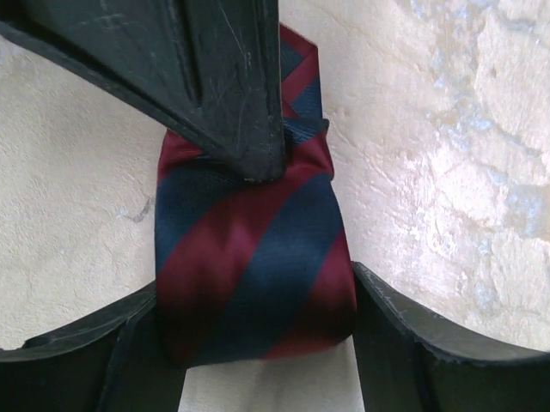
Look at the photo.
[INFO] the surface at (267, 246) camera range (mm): 114
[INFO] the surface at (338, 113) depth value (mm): 167
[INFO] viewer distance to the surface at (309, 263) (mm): 114
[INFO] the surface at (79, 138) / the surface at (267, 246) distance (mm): 105
